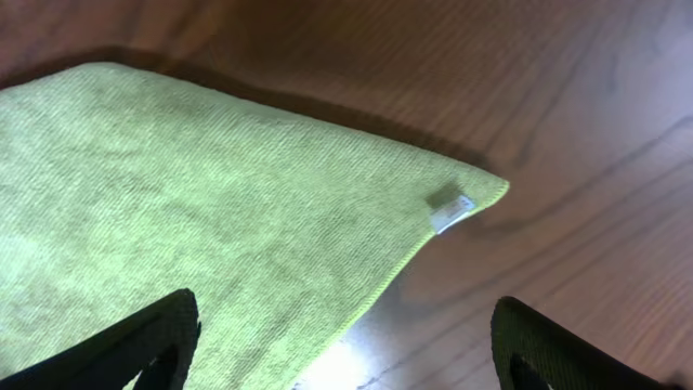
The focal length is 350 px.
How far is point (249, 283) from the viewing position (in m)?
0.21

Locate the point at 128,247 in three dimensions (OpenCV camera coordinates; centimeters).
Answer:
(-12.7, 3.2, 20.5)

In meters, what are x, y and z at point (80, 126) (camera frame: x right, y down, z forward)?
(-0.134, -0.034, 0.178)

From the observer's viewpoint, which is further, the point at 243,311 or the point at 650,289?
the point at 650,289

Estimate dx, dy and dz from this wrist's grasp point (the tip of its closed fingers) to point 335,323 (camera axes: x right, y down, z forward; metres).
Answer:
(-0.005, 0.045, 0.122)

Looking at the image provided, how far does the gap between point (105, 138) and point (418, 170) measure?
166 millimetres

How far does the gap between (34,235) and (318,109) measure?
6.88 inches

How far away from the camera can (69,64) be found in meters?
0.19

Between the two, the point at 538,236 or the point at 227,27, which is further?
the point at 538,236

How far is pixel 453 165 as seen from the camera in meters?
0.20

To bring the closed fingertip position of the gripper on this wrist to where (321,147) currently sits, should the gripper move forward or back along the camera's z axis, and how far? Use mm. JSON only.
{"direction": "forward", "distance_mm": 91}

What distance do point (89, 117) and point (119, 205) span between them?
0.162 feet

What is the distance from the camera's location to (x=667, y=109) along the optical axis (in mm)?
227

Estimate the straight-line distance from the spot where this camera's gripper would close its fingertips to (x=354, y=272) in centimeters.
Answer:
12.0

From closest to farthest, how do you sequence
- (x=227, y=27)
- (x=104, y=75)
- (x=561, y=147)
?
1. (x=104, y=75)
2. (x=227, y=27)
3. (x=561, y=147)

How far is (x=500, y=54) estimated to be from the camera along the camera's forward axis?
0.701 ft

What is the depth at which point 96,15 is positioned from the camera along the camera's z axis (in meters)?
0.19

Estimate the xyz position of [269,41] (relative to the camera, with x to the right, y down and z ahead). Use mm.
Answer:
(-43, -87, 201)

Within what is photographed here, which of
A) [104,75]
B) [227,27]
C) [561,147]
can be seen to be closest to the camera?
[104,75]

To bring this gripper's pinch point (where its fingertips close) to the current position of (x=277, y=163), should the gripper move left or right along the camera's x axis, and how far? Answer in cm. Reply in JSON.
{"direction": "left", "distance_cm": 3.5}

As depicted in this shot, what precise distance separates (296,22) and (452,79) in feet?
0.32

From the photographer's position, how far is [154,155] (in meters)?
0.19

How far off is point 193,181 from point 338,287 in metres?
0.10

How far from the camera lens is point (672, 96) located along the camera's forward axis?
8.90 inches

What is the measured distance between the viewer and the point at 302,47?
0.20 metres

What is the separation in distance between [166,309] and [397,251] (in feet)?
0.51
